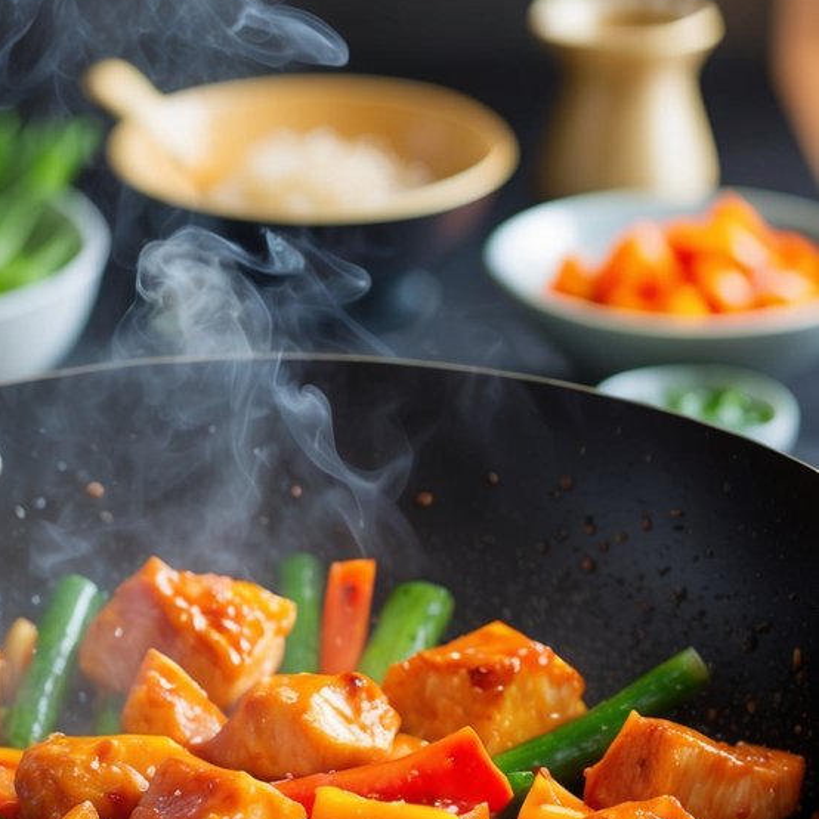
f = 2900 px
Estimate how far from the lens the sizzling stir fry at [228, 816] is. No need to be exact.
Roughly 66 centimeters from the viewpoint.
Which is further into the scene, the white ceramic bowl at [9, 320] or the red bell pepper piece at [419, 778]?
I'd go with the white ceramic bowl.
